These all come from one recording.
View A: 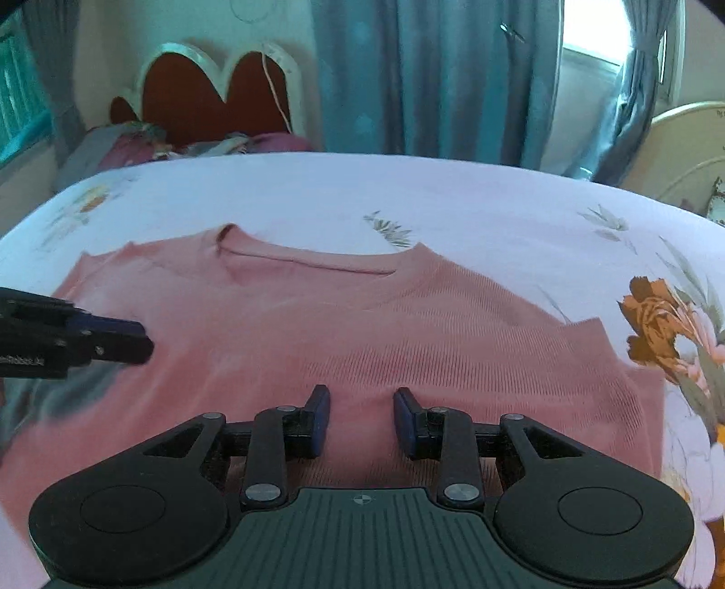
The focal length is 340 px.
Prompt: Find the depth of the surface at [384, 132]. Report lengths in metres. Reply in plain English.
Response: It's roughly 1.104 meters from the lens.

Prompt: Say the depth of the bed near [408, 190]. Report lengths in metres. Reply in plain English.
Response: About 0.328 meters.

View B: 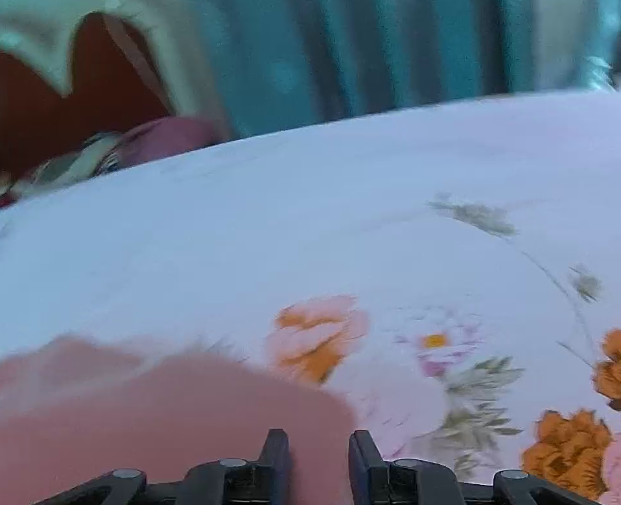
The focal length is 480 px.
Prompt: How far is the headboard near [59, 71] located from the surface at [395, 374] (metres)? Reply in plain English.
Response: They're about 1.509 meters apart.

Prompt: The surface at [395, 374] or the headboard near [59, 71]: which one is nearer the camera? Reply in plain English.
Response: The nearer one is the surface at [395, 374].

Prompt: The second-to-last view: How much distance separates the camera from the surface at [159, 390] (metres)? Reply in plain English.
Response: The surface at [159, 390] sits about 0.165 meters away.

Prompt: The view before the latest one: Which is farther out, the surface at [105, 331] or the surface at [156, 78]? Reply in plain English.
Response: The surface at [156, 78] is further away.

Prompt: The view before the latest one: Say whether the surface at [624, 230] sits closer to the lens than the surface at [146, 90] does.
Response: yes

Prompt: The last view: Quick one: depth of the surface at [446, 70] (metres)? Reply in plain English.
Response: 1.141 meters from the camera.

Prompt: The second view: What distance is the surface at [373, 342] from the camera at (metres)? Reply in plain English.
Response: 0.203 meters, roughly.

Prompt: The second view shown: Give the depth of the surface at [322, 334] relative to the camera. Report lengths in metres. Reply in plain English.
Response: Maybe 0.214 meters.

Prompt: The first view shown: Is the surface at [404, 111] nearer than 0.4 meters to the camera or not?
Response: no

